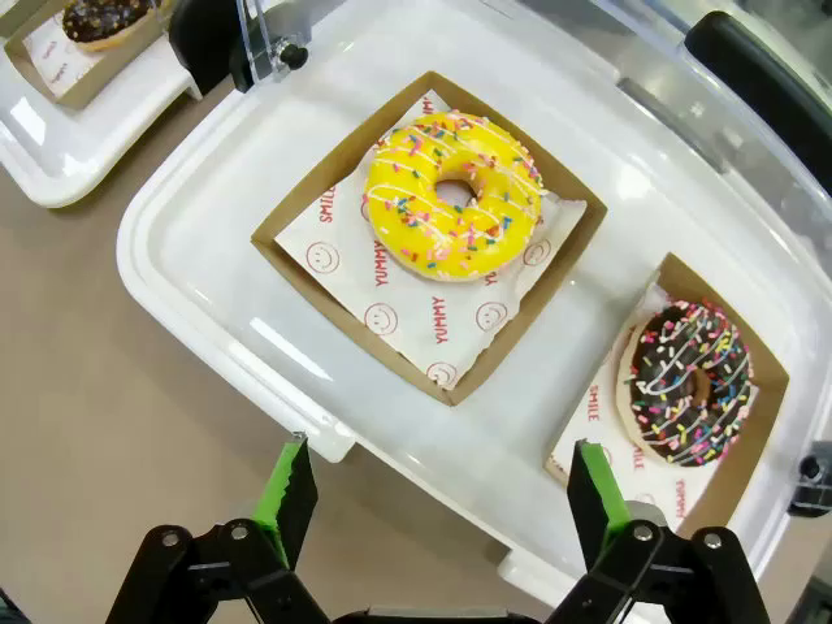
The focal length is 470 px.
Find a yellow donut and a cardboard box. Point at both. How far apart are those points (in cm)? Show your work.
Yellow donut: at (449, 243), depth ≈ 22.5 cm
Cardboard box: at (342, 161), depth ≈ 24.0 cm
Offset in the image plane ≈ 7.3 cm
Depth offset = 24.0 - 22.5 = 1.5 cm
Distance = √(offset in the image plane² + depth offset²) = √(7.3² + 1.5²) = 7.5 cm
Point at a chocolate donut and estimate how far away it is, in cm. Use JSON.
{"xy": [683, 390], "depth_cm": 21.9}
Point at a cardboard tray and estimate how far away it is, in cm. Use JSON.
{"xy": [146, 33], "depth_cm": 24.6}
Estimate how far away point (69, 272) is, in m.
0.239
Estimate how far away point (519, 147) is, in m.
0.236
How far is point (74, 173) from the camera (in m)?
0.224
